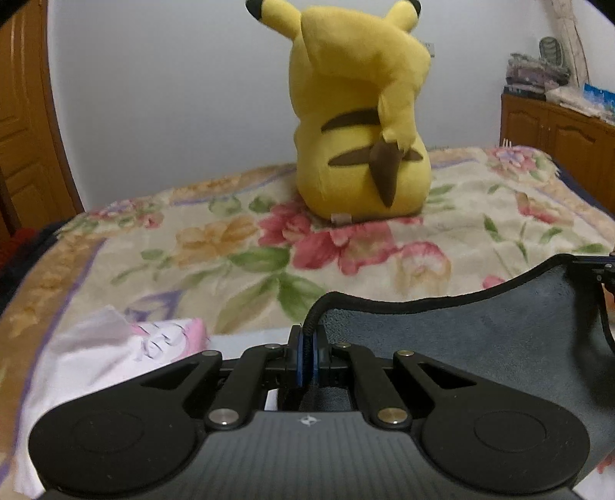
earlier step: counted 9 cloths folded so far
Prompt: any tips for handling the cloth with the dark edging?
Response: grip it firmly by the edge and move slowly so it doesn't slip or bunch up.

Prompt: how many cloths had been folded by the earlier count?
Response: 9 cloths had been folded.

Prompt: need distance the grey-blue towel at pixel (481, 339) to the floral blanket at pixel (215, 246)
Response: about 38 centimetres

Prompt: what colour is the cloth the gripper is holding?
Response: it's a dark grey-blue with a black edge.

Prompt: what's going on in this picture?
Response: a black gripper is holding up a piece of dark-edged cloth in front of a flower-patterned cover, with a plush toy sitting at the back and wooden furniture on both sides.

